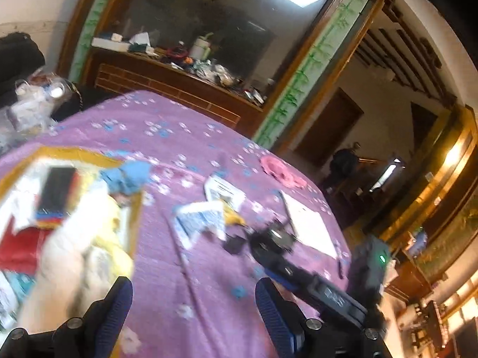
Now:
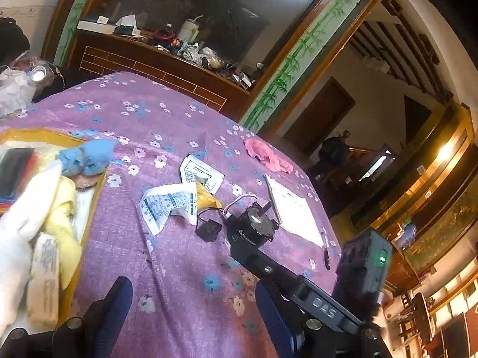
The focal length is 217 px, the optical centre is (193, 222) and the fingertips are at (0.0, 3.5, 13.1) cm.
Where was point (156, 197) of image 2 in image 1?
[188, 214]
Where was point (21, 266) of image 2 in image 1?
[76, 278]
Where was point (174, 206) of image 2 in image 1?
[206, 223]
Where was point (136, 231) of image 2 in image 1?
[171, 246]
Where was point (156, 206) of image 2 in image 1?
[188, 223]
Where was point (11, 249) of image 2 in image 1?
[67, 262]
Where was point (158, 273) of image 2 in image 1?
[193, 284]
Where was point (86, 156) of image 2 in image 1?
[127, 177]
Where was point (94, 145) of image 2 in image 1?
[133, 167]
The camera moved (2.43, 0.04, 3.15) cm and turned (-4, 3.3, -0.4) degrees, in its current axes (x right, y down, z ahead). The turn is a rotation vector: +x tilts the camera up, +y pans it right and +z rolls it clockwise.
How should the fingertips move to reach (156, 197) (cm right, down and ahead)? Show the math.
Same point in image 1: (188, 214)
Lens distortion: small
Without the rotation = (188, 214) rotated by (4, -3.3, 0.4) degrees = (176, 199)
Shift in x = 176 − 156 = 20 px
Pixels from centre = 176 − 193 = -17 px
Depth = (focal length × move right − pixels from centre × move ahead) / shift = (217 × 2.43 − (-17) × 3.15) / 20 = (527.31 − (-53.55)) / 20 = 580.86 / 20 = 29.0 cm
Right of the camera ≈ -5.0 cm
Down from the camera ≈ -3.5 cm
From the fingertips = (right, down, depth) − fingertips = (-5.0, -3.5, 29.0) − (0.0, 3.5, 13.1) = (-5.0, -7.0, 15.9) cm
Would the fingertips close on that exact spot? no
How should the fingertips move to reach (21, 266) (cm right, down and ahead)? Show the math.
Same point in image 1: (76, 278)
Lens distortion: too large to triangulate
Depth ≈ 12.3 cm
Right of the camera ≈ -13.1 cm
Down from the camera ≈ 3.3 cm
From the fingertips = (right, down, depth) − fingertips = (-13.1, 3.3, 12.3) − (0.0, 3.5, 13.1) = (-13.1, -0.2, -0.8) cm
Would the fingertips close on that exact spot? no
